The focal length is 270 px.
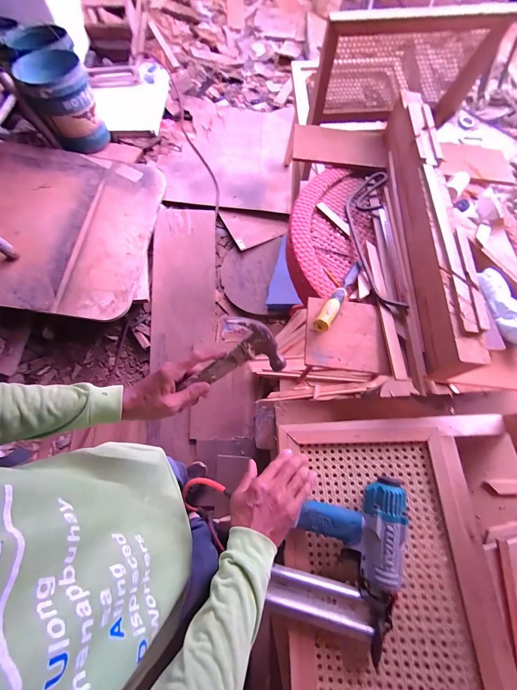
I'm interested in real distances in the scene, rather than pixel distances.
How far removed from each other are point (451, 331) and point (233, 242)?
48.87 inches

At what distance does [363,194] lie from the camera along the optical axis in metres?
0.717

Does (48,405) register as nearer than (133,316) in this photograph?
Yes

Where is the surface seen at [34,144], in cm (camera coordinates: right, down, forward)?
(-117.7, -105.4, 143.9)

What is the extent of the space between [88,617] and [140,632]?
0.299 ft

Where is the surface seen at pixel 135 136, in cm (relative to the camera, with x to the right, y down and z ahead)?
(-69.8, -117.7, 154.9)

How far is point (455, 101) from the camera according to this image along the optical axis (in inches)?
34.02

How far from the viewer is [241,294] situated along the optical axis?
1.403 meters

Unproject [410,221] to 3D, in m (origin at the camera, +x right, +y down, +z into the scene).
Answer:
(0.323, -0.263, 0.583)

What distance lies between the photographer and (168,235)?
4.623 ft

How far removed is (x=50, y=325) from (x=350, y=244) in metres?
1.347

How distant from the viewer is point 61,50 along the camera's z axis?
47.55 inches

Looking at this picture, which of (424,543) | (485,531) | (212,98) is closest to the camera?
(424,543)

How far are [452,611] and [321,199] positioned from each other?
0.846 metres

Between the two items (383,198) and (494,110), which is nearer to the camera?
(383,198)

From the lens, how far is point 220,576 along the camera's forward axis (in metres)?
0.363

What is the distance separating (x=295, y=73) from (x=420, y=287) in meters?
1.342

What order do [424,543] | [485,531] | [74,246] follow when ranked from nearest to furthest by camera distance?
[424,543] → [485,531] → [74,246]

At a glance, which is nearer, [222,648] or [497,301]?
[222,648]

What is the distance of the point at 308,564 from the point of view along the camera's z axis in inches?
18.07

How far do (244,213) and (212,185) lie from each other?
23.9 centimetres

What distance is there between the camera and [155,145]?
158.1 cm

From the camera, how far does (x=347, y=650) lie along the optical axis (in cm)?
41.5
